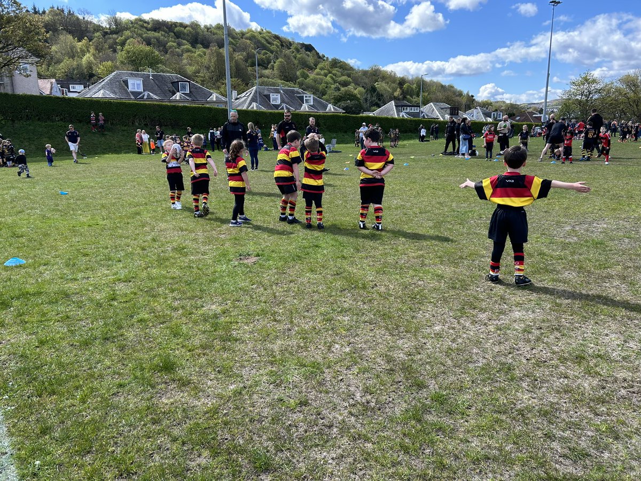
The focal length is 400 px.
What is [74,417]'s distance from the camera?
3043mm

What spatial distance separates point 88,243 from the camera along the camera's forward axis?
24.6ft

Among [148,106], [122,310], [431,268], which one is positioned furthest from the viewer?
[148,106]

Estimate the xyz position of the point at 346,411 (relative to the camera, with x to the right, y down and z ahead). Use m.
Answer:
(0.21, 1.35, 3.13)

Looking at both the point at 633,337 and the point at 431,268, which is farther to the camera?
the point at 431,268

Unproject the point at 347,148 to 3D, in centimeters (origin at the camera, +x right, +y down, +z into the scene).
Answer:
(225, -765, 3312)

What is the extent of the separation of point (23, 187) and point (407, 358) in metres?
15.7

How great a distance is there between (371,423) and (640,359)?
2.71m

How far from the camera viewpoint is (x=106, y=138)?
33031 millimetres

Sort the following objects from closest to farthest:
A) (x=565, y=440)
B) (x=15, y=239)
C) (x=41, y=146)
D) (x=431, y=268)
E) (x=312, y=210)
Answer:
(x=565, y=440)
(x=431, y=268)
(x=15, y=239)
(x=312, y=210)
(x=41, y=146)

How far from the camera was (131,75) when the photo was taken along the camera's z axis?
59531mm

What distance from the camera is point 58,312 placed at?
4.75 meters

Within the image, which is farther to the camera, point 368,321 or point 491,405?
point 368,321

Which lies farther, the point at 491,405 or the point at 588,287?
the point at 588,287

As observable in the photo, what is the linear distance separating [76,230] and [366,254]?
20.1 feet

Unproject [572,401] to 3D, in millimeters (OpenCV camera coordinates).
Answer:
(2025, 1291, 3188)

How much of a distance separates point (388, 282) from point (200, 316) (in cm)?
257

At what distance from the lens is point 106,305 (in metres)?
4.93

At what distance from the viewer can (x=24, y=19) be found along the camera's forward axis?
33.8m

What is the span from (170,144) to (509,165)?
26.9 ft

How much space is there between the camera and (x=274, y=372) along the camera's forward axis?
3625mm

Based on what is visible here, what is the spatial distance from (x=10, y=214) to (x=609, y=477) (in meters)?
12.2

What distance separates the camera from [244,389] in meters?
3.40
